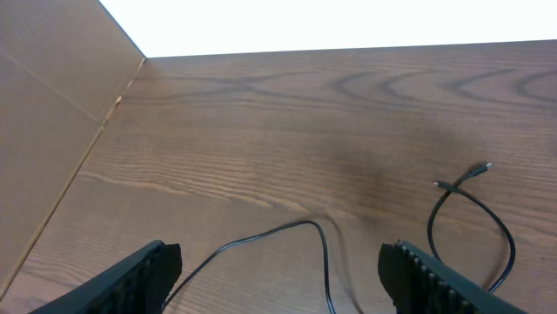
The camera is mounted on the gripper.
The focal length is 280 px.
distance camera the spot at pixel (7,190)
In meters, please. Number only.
0.494
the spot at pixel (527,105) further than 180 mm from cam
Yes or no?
yes
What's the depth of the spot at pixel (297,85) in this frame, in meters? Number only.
0.563
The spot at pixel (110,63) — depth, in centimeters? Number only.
64.8
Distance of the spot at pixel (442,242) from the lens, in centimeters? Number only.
36.7
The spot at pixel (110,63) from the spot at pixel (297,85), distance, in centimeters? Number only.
44.2
